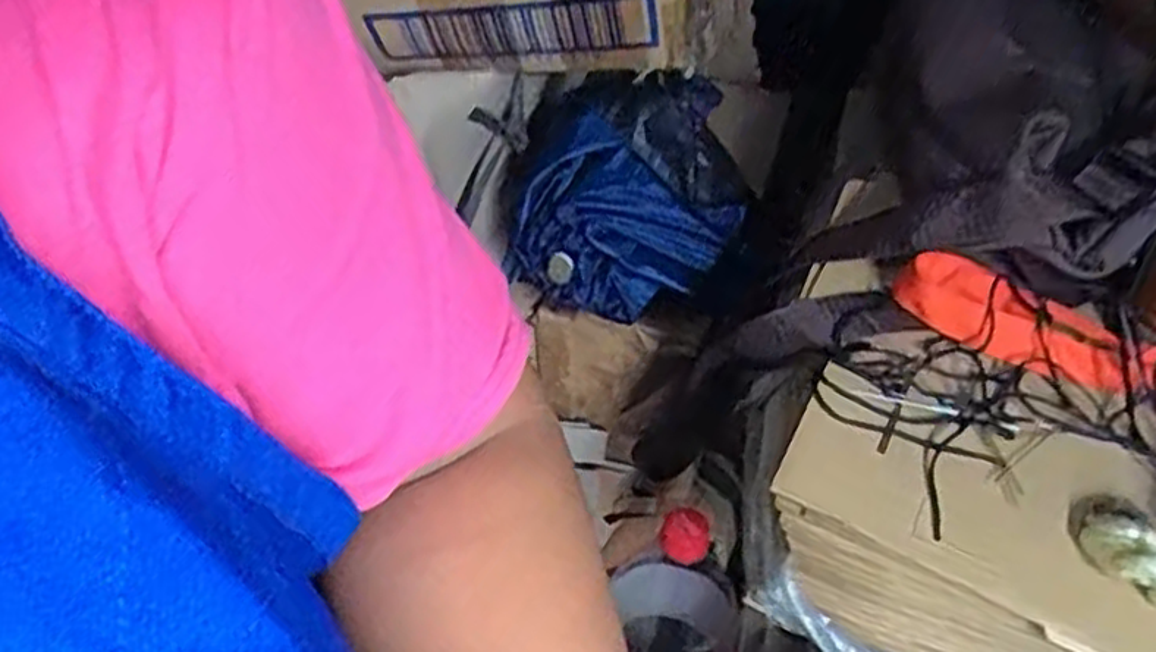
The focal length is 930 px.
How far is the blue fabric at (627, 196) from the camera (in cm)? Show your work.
Endpoints: (627, 70), (627, 324)
Actual span: about 15.6 cm
Span in pixels = 324 - 70 = 254 px
Depth = focal length * actual span / span in pixels = 930 * 15.6 / 254 = 57.1 cm
